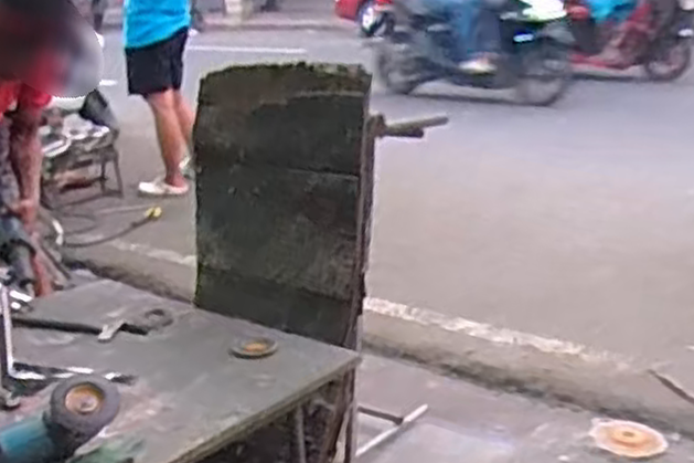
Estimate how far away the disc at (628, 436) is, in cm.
108.5
